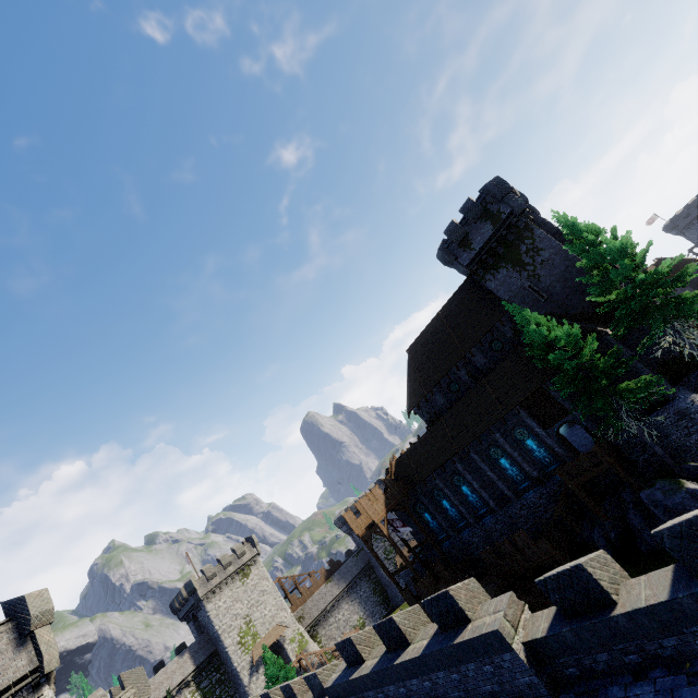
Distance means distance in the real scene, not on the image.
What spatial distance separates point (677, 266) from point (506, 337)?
44386 mm

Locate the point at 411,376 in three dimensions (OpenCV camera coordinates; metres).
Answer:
(6.99, 3.10, 38.91)

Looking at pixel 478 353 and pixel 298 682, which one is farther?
pixel 478 353

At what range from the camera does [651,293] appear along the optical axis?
18.8 m

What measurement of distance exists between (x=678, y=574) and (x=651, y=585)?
22.7 inches

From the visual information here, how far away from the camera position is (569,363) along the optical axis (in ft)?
69.7

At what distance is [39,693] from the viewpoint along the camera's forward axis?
1702 centimetres

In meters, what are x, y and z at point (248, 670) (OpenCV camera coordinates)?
(-13.23, 42.13, 45.78)

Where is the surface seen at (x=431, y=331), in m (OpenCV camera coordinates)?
(8.93, -1.95, 37.84)

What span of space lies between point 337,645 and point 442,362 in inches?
1008

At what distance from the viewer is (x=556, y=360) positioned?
22156 millimetres

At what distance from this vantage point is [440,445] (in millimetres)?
33938

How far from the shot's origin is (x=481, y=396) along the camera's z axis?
31.0m

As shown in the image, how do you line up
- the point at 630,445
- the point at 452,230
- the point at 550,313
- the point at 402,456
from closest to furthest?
the point at 630,445
the point at 550,313
the point at 452,230
the point at 402,456

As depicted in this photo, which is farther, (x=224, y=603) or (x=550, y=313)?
(x=224, y=603)

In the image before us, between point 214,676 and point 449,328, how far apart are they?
54.2 meters

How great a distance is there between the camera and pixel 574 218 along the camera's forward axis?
72.3 feet

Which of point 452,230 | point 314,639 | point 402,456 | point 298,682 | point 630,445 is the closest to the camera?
point 298,682

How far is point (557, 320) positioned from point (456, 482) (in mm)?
17282

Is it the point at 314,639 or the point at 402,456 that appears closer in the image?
the point at 402,456

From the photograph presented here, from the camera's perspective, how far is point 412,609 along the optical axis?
1244 cm

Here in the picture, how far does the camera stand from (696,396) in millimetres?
21484

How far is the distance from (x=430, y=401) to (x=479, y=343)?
8.50 m
